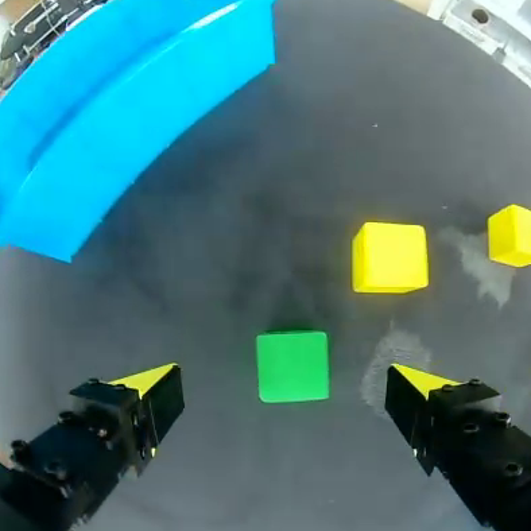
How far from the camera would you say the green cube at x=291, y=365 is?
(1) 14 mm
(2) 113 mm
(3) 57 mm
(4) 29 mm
2
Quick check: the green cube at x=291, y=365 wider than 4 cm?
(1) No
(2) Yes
1
